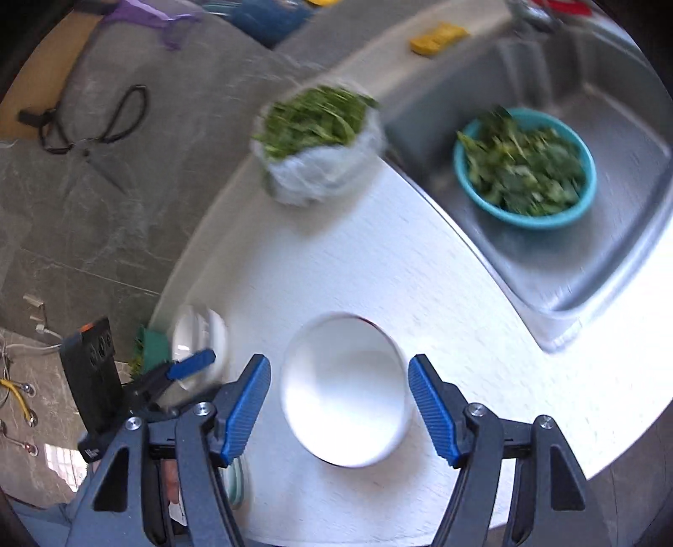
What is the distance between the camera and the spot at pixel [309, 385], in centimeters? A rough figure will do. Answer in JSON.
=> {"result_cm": 21}
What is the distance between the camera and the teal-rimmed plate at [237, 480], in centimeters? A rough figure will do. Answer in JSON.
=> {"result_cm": 28}
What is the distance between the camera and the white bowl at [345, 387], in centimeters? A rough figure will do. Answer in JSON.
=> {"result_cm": 21}
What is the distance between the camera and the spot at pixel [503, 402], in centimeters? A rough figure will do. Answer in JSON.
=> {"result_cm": 15}
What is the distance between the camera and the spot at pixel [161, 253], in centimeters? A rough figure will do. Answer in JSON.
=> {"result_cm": 48}
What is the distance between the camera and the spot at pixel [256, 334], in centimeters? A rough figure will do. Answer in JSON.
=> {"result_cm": 34}
